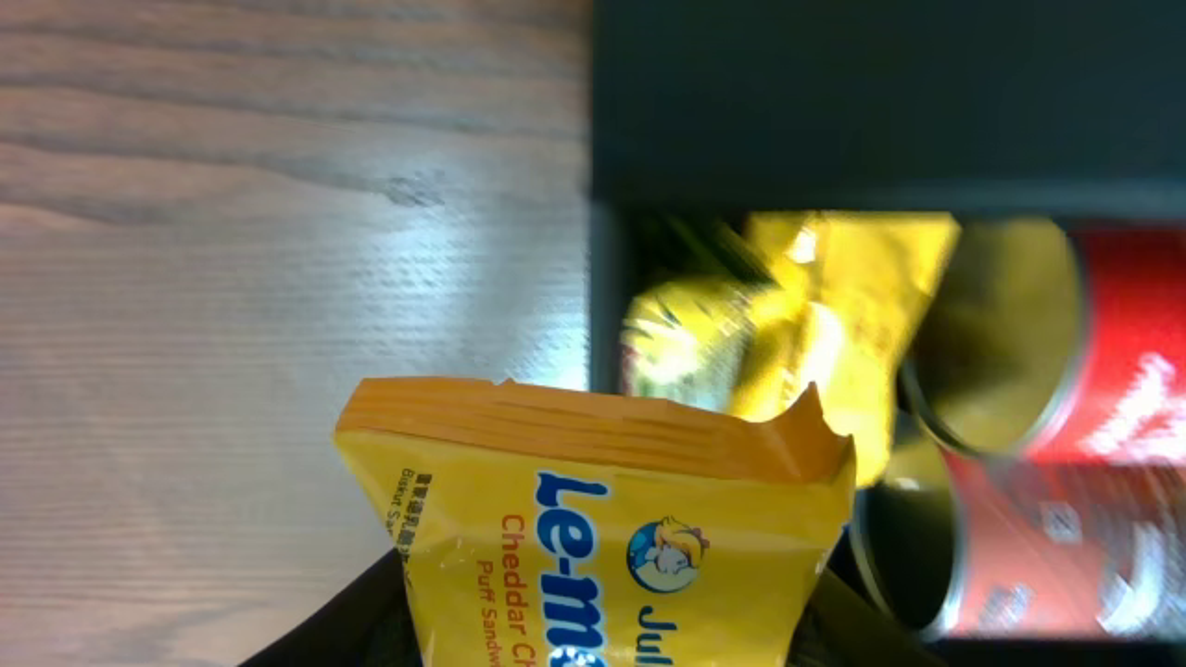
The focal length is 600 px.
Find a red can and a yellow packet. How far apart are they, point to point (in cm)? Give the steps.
Red can: at (1044, 373), depth ≈ 12.8 cm
Yellow packet: at (616, 525), depth ≈ 6.5 cm
Difference in the image plane ≈ 9.5 cm
Depth difference = 12.8 - 6.5 = 6.3 cm
Straight-line distance = √(difference in the image plane² + depth difference²) = √(9.5² + 6.3²) = 11.4 cm
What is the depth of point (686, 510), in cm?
6.6
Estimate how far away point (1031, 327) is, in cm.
13.3
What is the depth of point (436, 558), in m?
0.068
